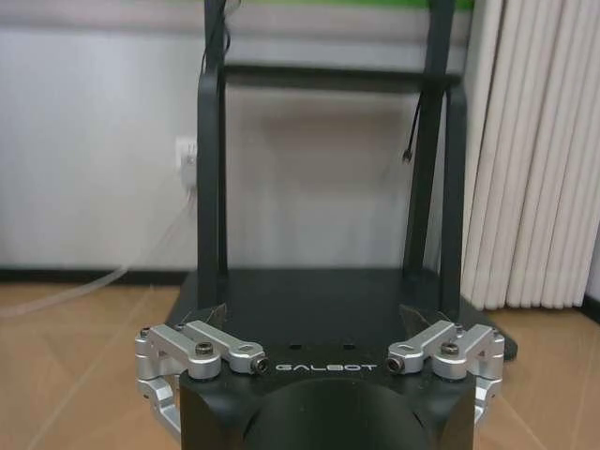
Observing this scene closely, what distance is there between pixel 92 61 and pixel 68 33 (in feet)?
0.264

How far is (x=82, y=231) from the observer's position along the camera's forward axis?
1.051m

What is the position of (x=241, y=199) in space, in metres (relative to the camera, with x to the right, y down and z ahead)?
(-0.151, -0.082, 1.046)

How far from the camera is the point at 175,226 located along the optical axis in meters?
1.058

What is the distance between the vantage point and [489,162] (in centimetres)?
89.7

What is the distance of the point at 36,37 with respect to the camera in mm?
913

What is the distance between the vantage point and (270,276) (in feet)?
3.297

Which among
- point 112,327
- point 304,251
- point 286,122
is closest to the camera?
point 112,327

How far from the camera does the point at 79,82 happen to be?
37.23 inches

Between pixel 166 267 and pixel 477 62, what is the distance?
987 millimetres

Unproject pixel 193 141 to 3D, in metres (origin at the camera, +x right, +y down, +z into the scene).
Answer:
(-0.274, -0.237, 0.995)

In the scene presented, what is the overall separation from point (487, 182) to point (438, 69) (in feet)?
0.987

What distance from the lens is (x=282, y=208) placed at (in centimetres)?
105.8

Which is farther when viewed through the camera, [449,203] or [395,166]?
[395,166]

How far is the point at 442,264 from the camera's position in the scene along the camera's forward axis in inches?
31.13

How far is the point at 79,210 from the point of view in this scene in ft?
3.394

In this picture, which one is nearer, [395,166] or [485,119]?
[485,119]

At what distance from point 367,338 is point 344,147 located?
1.752ft

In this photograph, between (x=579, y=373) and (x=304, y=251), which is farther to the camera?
(x=304, y=251)

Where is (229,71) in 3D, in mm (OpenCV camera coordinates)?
(-123, -294, 686)

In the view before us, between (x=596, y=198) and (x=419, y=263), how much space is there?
47.4 cm

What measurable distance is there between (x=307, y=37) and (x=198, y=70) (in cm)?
29.6

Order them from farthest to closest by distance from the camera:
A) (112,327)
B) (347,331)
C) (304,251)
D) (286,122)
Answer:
1. (304,251)
2. (286,122)
3. (112,327)
4. (347,331)
